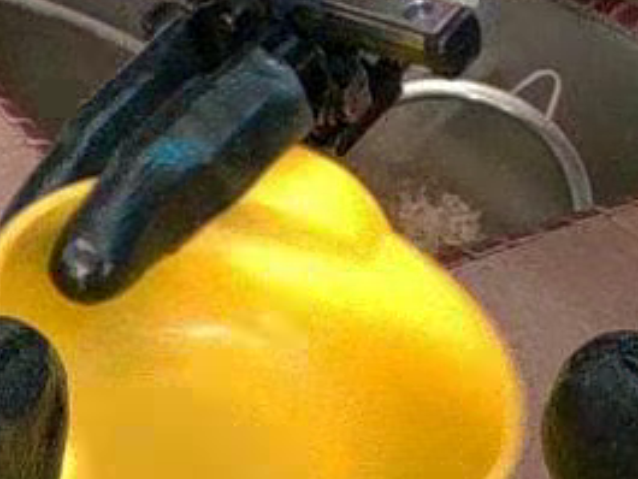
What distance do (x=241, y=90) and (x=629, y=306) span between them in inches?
7.75

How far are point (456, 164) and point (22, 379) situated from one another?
585 millimetres

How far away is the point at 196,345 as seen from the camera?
8.79 inches

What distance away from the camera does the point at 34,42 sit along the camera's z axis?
539 millimetres

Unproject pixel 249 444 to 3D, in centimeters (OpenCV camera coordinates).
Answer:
(-1.6, 4.5, 21.2)

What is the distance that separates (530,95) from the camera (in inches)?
25.92

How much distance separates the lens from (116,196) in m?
0.197

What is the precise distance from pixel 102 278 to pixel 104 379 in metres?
0.025

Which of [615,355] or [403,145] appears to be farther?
[403,145]

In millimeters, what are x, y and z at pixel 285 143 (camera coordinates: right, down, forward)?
(-8, -21, 218)

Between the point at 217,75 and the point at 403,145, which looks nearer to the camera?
the point at 217,75

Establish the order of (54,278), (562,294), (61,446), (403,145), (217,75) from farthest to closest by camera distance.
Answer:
1. (403,145)
2. (562,294)
3. (217,75)
4. (54,278)
5. (61,446)

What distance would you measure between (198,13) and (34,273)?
8.3 centimetres

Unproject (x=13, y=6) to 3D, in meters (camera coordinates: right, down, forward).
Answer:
(-0.164, -0.125, 0.516)

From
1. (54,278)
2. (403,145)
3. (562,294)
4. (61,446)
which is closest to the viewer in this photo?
(61,446)

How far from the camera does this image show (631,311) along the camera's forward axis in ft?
1.148

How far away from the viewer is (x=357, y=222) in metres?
0.226

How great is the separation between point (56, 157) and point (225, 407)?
2.88 inches

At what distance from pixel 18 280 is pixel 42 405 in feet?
0.328

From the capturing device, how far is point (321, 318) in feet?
0.747

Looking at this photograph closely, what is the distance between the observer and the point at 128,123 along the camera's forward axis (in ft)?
0.774

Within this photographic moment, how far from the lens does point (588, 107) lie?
653 mm
